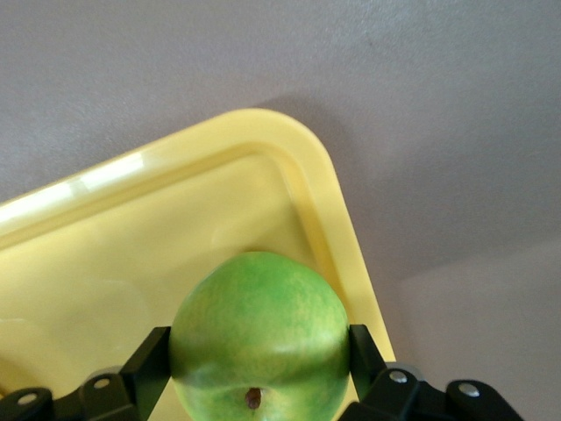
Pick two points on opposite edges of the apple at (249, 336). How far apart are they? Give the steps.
Real span ≈ 7.2 cm
Edges: (170, 336), (347, 336)
Span in pixels = 347 - 170 = 177 px
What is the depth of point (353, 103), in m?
0.17
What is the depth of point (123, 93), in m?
0.17
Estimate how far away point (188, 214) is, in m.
0.18
